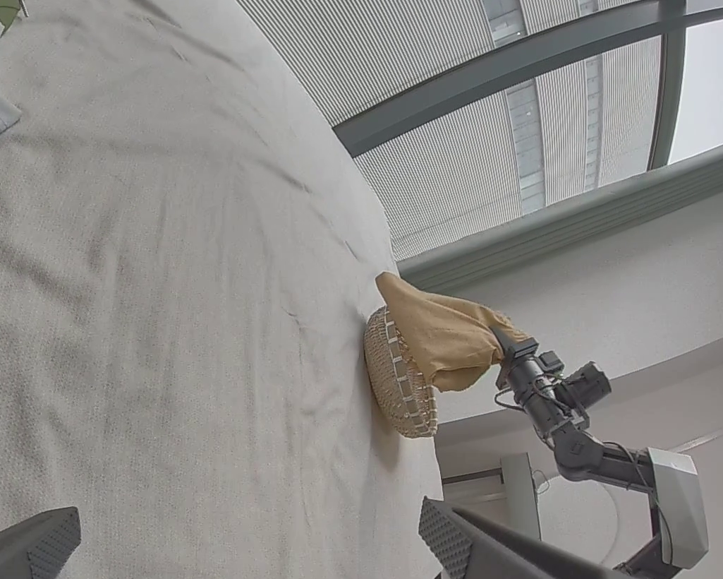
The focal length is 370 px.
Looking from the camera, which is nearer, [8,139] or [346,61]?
[8,139]

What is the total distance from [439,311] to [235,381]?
438mm

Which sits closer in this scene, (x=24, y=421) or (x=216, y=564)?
(x=24, y=421)

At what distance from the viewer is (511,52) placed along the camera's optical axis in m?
1.32

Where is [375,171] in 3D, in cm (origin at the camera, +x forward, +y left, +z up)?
(161.8, -7.5, 51.1)

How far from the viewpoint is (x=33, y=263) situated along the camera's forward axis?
0.16m

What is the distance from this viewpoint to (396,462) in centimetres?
68.9

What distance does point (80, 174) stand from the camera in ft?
0.70

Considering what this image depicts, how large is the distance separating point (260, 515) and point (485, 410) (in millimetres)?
1952

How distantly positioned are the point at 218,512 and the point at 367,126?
4.904 feet

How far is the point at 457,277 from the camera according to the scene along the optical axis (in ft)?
7.06

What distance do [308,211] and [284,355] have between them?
1.108ft

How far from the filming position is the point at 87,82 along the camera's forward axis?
243 mm

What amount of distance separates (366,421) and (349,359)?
0.11 metres

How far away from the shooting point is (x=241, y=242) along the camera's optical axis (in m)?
0.41

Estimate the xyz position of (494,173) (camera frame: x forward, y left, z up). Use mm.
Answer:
(1755, -647, 544)

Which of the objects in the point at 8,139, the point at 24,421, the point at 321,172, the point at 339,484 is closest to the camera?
the point at 24,421

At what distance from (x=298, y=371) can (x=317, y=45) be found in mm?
1221

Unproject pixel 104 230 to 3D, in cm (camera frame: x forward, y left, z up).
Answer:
(22.2, 18.4, 4.9)

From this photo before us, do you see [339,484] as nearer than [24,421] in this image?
No

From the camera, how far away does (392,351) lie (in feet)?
2.04

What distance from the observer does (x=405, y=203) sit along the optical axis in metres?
1.81

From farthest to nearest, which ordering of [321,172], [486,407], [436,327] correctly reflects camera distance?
1. [486,407]
2. [321,172]
3. [436,327]
